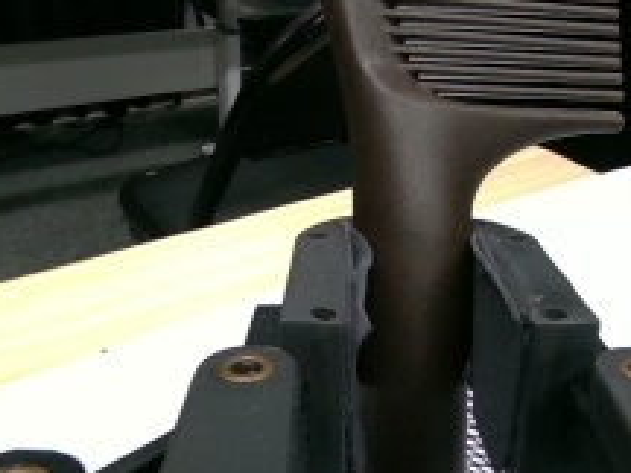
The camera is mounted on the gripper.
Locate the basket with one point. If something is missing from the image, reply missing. missing
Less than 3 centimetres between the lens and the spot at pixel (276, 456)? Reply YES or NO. NO
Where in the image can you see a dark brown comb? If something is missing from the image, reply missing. (436, 170)
